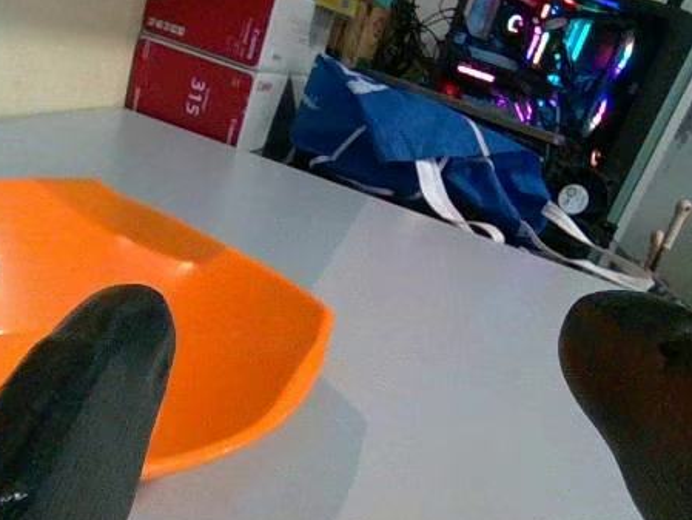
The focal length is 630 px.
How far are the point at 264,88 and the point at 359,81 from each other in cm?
13.2

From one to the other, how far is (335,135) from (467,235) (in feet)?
0.789

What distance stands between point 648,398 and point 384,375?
0.282 m

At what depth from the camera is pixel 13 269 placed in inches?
10.55

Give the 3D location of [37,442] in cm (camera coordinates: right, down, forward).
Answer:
(-3.1, 1.8, 6.0)

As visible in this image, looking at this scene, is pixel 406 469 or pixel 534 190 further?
pixel 534 190

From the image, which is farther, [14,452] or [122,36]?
[122,36]

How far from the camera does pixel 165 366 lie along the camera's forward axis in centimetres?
9.7

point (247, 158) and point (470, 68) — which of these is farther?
point (470, 68)

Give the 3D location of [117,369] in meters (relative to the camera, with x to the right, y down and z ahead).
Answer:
(-0.028, 0.014, 0.076)

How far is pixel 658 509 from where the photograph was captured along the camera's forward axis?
82 mm

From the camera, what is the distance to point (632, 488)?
3.48 inches

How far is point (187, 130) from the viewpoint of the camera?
2.564 feet

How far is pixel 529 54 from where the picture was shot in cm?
120.4

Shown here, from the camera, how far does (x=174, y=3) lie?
2.448 feet

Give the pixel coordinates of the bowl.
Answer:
(33, 312)

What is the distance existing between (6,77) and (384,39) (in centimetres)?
85.4

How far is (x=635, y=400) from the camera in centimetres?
8.5
